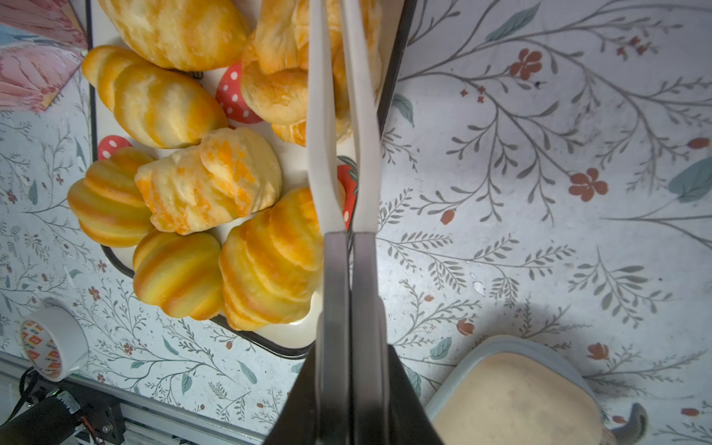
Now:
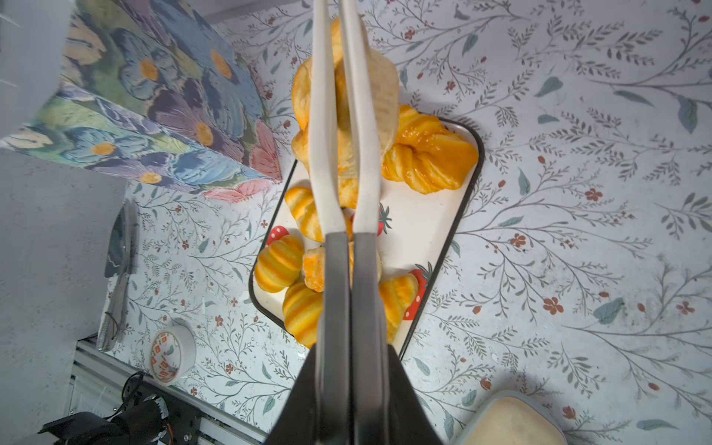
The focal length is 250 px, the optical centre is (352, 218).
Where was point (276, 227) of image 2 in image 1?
[106, 139]
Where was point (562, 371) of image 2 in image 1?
[594, 293]
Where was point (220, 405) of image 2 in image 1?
[134, 389]
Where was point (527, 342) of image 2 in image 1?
[536, 255]
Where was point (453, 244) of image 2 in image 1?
[398, 102]
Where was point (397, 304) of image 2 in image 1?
[304, 233]
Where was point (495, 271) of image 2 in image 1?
[481, 139]
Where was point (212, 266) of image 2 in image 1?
[56, 222]
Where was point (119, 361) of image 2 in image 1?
[11, 355]
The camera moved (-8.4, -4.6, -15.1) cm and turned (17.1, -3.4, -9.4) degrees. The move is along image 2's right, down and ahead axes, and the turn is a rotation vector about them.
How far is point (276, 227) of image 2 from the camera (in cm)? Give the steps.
In image 1: (106, 139)
Lens distortion: small
Without the rotation = (106, 139) rotated by (-17.1, 3.4, 9.4) degrees = (156, 185)
Shift in x = 156 − 276 = -120 px
Pixels from centre = 156 − 352 = -196 px
Depth = (focal length × move right − pixels from centre × move ahead) ÷ shift = (250 × (-8.4) − (-196) × (-15.1)) ÷ (-120) = (-2100 − 2959.6) ÷ (-120) = -5059.6 ÷ (-120) = 42.2 cm
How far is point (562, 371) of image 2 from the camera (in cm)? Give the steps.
In image 1: (594, 293)
Lens distortion: small, but non-square pixels can throw off triangulation
Depth by eye ≈ 27.7 cm
